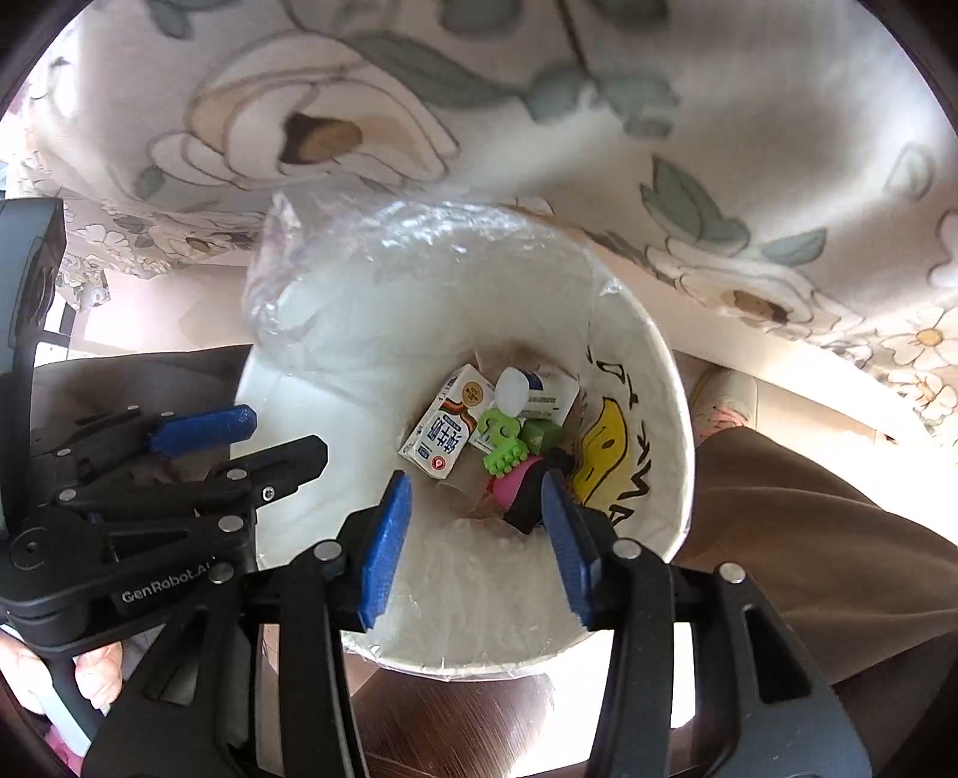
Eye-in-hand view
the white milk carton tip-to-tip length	11.7 cm.
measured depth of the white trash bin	24.5 cm.
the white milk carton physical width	5.3 cm.
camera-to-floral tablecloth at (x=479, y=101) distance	5.0 cm.
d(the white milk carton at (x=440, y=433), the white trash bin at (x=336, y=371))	14.1 cm.
